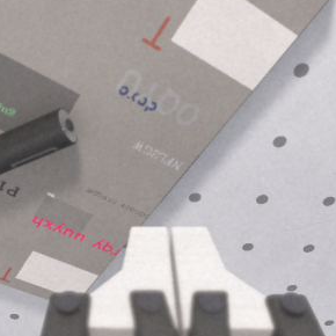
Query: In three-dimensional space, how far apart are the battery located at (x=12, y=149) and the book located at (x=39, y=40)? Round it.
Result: About 0.04 m, straight-line.
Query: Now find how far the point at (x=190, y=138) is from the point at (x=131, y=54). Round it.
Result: 0.04 m or so.
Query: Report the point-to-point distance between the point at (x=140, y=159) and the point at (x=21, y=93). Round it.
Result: ~0.05 m
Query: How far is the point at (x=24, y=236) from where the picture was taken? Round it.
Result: Maybe 0.19 m.
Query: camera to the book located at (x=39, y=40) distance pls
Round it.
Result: Estimated at 0.14 m.
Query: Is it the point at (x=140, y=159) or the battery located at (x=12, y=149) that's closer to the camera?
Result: The battery located at (x=12, y=149) sits closer.
